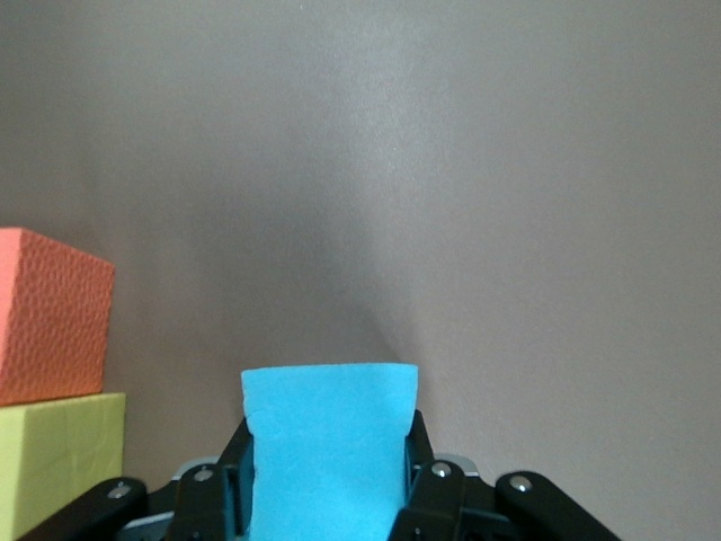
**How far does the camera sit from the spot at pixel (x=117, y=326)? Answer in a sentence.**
That's 20.0 cm.

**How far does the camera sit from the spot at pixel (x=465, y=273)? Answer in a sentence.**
That's 20.7 cm.

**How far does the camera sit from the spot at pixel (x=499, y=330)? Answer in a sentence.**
That's 20.2 cm.

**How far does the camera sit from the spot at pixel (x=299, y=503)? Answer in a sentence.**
That's 13.1 cm.

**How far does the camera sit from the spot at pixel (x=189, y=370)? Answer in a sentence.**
That's 19.7 cm.

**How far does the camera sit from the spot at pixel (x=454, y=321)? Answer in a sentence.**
That's 20.2 cm.

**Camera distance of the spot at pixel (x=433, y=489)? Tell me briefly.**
10.6 cm or so.

